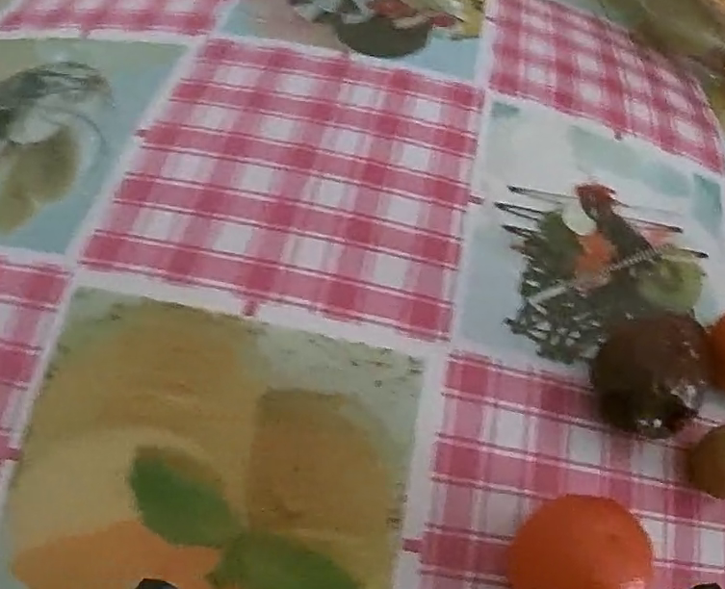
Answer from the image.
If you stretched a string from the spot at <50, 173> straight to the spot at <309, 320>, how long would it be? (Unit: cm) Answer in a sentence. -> The spot at <50, 173> and the spot at <309, 320> sit about 11.6 cm from each other.
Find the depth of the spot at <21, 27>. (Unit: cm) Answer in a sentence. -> The picture puts the spot at <21, 27> at a depth of 24.1 cm.
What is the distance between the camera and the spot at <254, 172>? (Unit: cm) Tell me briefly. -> The depth at the spot at <254, 172> is 20.5 cm.
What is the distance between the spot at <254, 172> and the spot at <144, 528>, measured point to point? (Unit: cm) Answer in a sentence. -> The Euclidean distance from the spot at <254, 172> to the spot at <144, 528> measures 12.3 cm.
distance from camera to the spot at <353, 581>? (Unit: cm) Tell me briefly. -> The spot at <353, 581> sits 14.1 cm from the camera.
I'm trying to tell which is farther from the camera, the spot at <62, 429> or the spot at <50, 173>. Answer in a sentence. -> Between the spot at <50, 173> and the spot at <62, 429>, the one that lies farther from the camera is the spot at <50, 173>.
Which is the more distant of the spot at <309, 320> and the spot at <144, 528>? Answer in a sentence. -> Checking the spot at <309, 320> against the spot at <144, 528>, the farther from the camera turns out to be the spot at <309, 320>.
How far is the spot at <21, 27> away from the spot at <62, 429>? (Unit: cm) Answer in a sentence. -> The direct distance between the spot at <21, 27> and the spot at <62, 429> works out to 21.5 cm.
